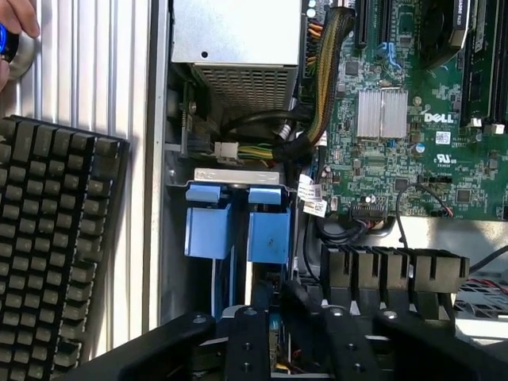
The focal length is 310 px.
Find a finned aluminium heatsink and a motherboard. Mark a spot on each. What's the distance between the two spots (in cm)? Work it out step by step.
Finned aluminium heatsink: at (382, 109), depth: about 28.5 cm
Motherboard: at (395, 131), depth: about 28.4 cm
Gap across the image: about 2.4 cm
Depth gap = 28.5 - 28.4 = 0.1 cm
Straight-line distance = sqrt(gap across the image^2 + depth gap^2) = sqrt(2.4^2 + 0.1^2) = 2.4 cm
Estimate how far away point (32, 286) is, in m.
0.307
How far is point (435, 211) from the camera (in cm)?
29.3
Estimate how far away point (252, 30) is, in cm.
15.1
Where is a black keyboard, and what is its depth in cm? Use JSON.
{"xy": [62, 174], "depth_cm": 29.9}
